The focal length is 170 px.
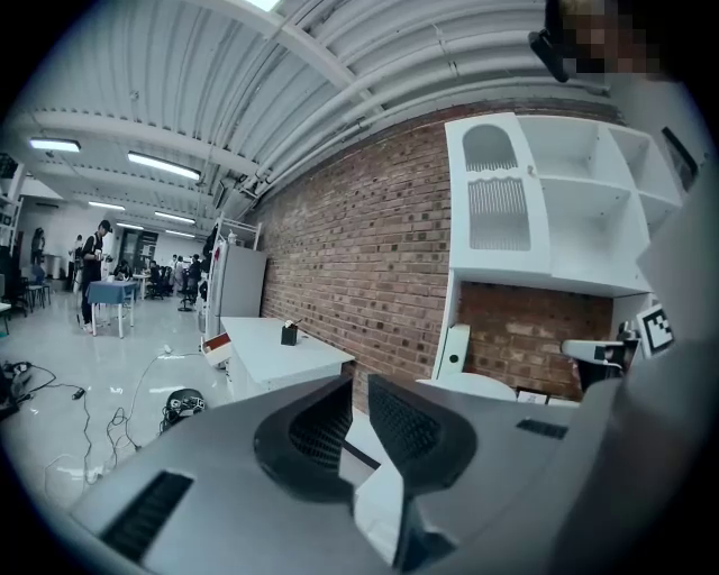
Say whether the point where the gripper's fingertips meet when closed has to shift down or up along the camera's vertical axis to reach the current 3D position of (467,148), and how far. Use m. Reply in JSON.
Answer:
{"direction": "up", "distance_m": 0.581}

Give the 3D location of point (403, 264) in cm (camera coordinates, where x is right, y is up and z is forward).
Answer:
(26.2, 14.3, 95.9)

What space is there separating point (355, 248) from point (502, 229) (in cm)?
92.9

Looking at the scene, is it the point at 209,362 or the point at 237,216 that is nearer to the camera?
the point at 209,362

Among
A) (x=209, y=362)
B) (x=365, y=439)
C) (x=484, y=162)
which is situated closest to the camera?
(x=484, y=162)

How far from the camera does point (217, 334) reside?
5.327 feet

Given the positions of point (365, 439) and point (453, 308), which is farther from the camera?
point (365, 439)

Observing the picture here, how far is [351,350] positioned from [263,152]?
9.624 ft

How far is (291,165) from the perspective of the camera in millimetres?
1736

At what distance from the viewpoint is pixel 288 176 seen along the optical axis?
2.195 m

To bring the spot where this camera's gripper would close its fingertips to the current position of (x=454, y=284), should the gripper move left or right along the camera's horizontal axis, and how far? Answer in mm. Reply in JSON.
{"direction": "right", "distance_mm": 322}

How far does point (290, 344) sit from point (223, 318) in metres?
0.942

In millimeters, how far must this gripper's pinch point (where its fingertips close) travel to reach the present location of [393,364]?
938

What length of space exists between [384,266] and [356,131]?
1410mm

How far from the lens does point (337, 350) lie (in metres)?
1.141

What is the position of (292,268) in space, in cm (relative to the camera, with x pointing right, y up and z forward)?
(-70.6, 21.7, 174.7)

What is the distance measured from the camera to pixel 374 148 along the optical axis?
3.927ft

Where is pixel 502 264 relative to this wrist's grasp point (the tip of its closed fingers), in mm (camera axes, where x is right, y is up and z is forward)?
(406, 125, 290)

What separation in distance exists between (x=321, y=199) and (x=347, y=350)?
4.673 feet

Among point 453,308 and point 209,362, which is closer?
point 453,308

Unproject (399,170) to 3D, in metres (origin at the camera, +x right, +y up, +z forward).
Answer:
(0.284, 0.831, 1.025)

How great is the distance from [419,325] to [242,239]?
3.438m

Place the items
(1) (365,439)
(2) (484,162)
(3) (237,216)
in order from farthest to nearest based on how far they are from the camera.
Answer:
(3) (237,216) → (1) (365,439) → (2) (484,162)

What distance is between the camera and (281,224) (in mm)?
2094

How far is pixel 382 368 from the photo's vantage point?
38.57 inches

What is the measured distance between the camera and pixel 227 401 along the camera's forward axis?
1.219 m

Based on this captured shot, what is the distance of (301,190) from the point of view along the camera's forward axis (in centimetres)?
187.0
